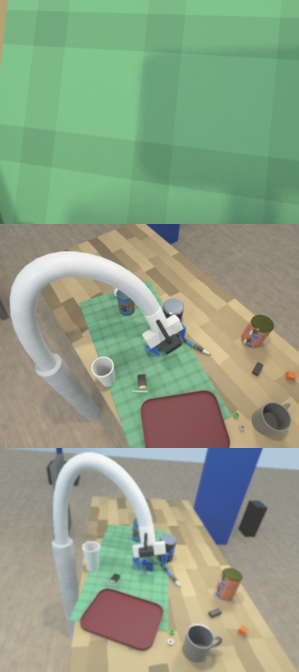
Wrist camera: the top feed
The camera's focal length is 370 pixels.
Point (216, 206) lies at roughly 116 millimeters from the camera.
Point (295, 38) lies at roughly 109 millimeters from the camera.
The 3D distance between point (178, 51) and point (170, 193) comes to 47 millimeters.
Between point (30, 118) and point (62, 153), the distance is 18 millimeters.
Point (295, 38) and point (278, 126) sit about 27 millimeters from each other.
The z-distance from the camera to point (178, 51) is 120 millimeters.
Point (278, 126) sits 110 millimeters from the camera.
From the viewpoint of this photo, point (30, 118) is 137 millimeters away.
